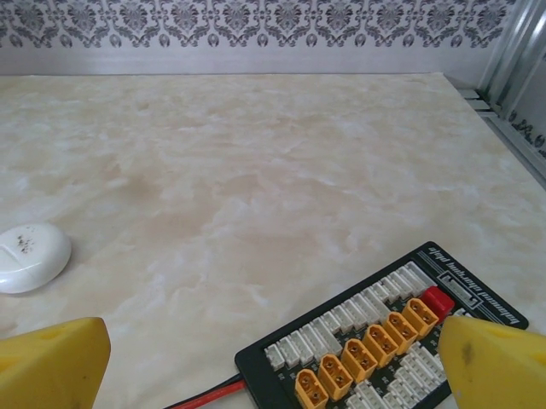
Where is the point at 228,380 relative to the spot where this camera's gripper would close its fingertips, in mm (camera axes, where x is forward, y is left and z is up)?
(71, 23, -50)

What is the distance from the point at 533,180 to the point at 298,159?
0.20 metres

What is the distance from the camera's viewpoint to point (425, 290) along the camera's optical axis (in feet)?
0.62

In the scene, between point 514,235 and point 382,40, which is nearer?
point 514,235

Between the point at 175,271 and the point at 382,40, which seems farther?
the point at 382,40

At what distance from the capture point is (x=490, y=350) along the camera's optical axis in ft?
0.24

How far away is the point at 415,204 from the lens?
26.3 cm

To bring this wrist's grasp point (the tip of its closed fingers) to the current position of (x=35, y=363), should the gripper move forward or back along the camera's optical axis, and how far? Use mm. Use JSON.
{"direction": "back", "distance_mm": 26}

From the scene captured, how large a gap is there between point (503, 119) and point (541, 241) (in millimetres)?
237

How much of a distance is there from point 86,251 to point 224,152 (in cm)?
14.2

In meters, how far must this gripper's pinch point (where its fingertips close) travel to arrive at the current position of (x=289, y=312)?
0.11

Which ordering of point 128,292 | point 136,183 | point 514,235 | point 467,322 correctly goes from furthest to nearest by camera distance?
point 136,183
point 514,235
point 128,292
point 467,322

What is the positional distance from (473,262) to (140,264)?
0.729ft

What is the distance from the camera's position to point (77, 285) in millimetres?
210

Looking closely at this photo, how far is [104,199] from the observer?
0.872ft

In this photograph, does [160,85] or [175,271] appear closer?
[175,271]

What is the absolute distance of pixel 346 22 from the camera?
0.40 metres

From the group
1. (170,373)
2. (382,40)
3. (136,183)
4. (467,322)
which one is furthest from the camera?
(382,40)

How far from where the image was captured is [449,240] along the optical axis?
0.778 ft

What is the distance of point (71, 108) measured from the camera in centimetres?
37.0

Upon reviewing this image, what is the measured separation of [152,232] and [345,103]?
0.26 metres

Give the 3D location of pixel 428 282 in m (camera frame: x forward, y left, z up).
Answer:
(0.192, -0.089, -0.043)

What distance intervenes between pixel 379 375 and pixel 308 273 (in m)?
0.08

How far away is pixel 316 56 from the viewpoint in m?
0.42

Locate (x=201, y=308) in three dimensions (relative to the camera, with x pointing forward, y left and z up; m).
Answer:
(0.200, 0.043, -0.060)

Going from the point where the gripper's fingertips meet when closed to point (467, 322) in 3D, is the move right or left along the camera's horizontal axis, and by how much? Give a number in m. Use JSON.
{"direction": "right", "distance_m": 0.048}

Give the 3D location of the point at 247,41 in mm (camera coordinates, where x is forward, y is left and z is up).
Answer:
(409, 31, 204)
